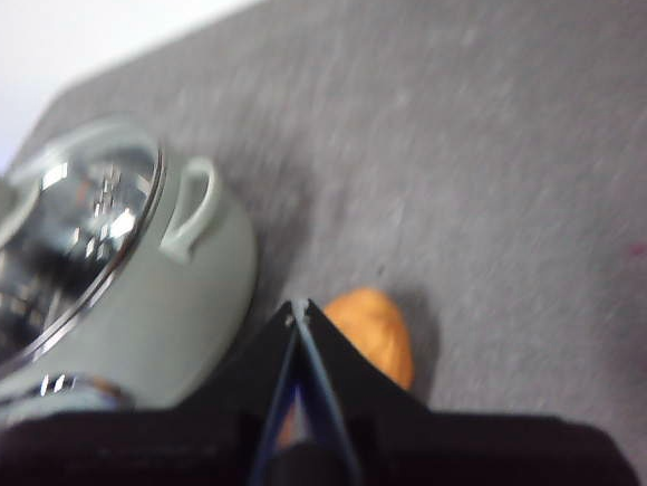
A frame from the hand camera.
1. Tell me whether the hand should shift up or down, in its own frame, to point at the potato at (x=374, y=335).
Down.
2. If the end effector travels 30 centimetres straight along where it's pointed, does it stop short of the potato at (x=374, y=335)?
No.
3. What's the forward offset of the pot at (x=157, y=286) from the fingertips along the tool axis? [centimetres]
~17.2 centimetres.
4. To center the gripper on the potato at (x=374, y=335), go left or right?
Right.
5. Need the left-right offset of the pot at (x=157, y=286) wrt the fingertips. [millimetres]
Left: 91 millimetres.
